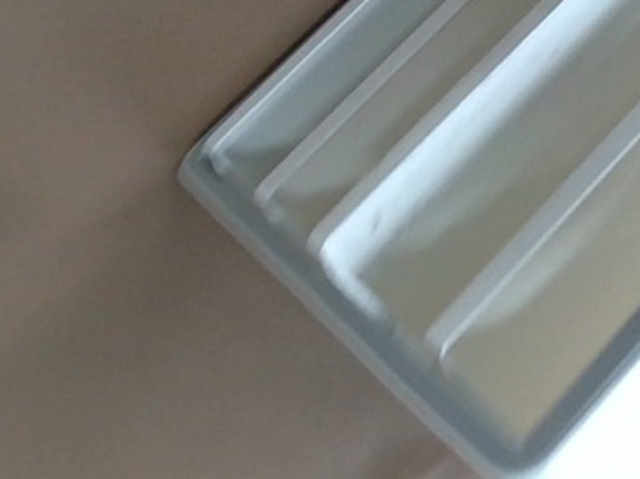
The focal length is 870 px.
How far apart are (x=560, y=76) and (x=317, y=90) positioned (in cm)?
14.8

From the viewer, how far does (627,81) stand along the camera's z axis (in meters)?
0.373

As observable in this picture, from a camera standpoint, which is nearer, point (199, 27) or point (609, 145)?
point (609, 145)

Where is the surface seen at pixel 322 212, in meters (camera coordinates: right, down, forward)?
(0.002, -0.013, 0.405)

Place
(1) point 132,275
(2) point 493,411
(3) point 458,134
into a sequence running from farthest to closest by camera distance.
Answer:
(1) point 132,275 > (3) point 458,134 > (2) point 493,411

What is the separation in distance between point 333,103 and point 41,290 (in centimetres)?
18.3

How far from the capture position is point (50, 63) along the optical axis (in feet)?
1.398

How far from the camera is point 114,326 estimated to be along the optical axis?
1.665 ft

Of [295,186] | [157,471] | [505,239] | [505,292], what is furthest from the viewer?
[157,471]

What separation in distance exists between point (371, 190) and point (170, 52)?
0.154 meters

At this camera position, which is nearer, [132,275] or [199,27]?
[199,27]

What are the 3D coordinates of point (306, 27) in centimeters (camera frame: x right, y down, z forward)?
(-0.6, -11.8, 48.3)

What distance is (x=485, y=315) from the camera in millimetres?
317

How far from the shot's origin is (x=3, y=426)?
0.499 meters

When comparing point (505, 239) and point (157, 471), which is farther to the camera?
point (157, 471)

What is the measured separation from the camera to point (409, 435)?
686mm

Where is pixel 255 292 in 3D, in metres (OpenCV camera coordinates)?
(-0.038, 0.033, 0.547)

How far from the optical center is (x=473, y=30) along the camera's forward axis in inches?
16.49

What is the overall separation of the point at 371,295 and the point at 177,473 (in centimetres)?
28.2

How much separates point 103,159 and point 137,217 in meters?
0.040

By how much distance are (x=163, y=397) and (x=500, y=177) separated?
271 millimetres

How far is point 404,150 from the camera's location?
0.361 metres

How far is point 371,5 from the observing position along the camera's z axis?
0.477 metres
